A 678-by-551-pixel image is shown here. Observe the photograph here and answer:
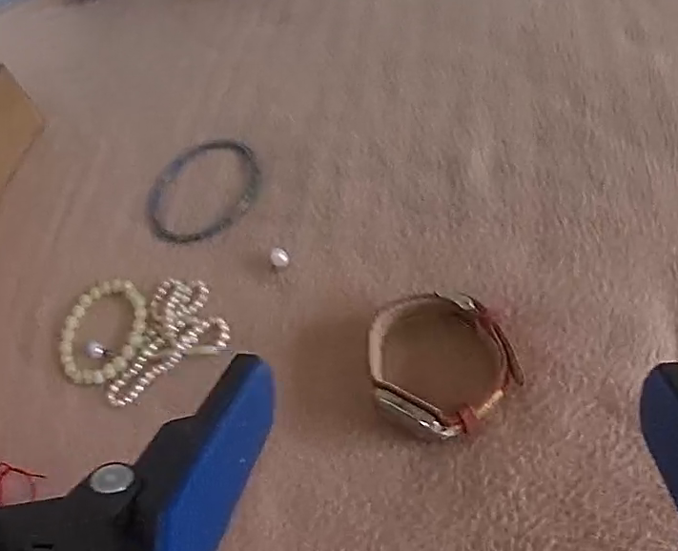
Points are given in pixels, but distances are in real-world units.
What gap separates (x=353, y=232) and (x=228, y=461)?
0.193 metres

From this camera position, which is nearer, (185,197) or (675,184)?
(675,184)

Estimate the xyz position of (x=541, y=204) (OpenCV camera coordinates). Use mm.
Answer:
(93, -32, 259)

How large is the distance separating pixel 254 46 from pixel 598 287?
29.1cm

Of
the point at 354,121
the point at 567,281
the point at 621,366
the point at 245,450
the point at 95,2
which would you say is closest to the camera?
the point at 245,450

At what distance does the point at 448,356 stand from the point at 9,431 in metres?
0.251

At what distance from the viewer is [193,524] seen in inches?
3.27

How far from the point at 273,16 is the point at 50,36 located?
288mm

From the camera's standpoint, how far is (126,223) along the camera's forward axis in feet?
1.114

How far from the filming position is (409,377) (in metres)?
0.237

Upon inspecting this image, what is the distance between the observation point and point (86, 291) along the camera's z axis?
1.060ft

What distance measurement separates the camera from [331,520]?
221 millimetres

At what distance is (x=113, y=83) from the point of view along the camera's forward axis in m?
0.430

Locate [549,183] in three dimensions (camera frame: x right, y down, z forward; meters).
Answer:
(0.099, -0.043, 0.262)

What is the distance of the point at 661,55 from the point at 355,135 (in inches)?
7.21

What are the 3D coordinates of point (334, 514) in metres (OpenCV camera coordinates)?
(-0.005, 0.095, 0.221)

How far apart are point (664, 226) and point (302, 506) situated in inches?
7.79

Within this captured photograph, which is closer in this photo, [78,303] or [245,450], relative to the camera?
[245,450]

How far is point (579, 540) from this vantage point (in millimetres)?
185

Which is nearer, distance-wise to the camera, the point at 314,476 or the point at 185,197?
the point at 314,476

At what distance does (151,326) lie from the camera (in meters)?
0.293

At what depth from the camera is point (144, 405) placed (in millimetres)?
273

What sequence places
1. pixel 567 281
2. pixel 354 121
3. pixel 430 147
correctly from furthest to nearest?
pixel 354 121 > pixel 430 147 > pixel 567 281
